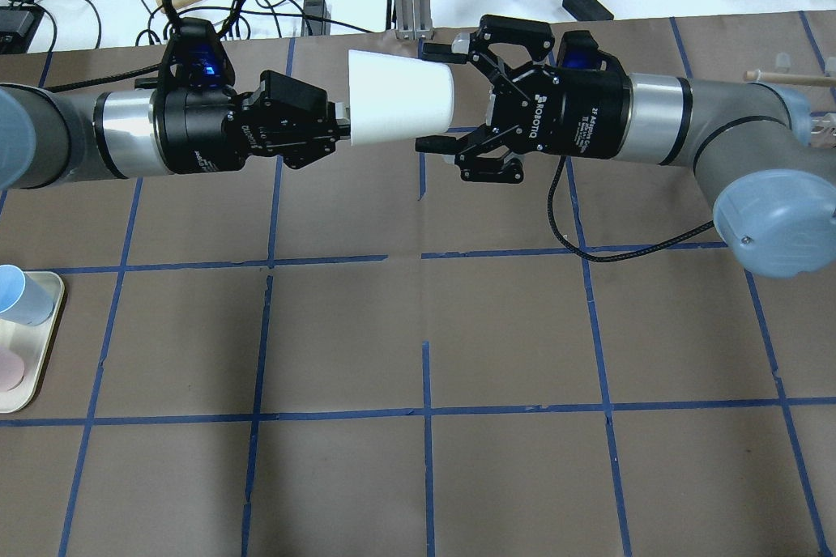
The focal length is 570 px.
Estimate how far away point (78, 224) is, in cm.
94.4
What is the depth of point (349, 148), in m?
0.980
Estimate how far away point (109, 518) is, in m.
0.748
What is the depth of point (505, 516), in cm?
72.3
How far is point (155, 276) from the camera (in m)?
0.898
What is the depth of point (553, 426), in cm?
76.8
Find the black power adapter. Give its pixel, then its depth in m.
(577, 1), 1.168 m
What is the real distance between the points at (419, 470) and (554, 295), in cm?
31.9
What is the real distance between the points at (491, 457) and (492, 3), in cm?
93.2
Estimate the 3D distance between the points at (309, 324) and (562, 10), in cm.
84.2
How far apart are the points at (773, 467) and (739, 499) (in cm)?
6.6
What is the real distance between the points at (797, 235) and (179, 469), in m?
0.756
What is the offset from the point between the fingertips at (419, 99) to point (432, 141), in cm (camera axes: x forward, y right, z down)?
2.7, 1.2, 3.1
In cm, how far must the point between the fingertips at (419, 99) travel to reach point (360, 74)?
7.4
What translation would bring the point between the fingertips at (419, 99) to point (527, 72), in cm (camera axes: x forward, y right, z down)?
-3.2, 8.9, -1.3
